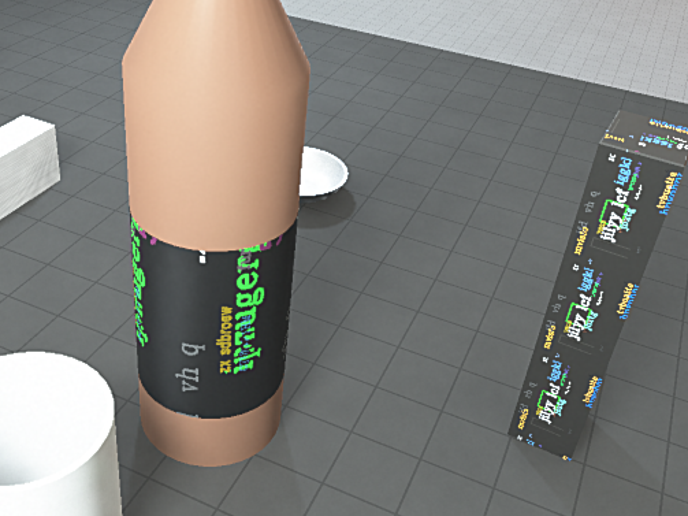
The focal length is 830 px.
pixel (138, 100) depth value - 36.0 centimetres
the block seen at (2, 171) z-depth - 64.5 centimetres
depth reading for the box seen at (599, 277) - 44.7 centimetres
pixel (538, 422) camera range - 51.4 centimetres
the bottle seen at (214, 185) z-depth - 37.1 centimetres
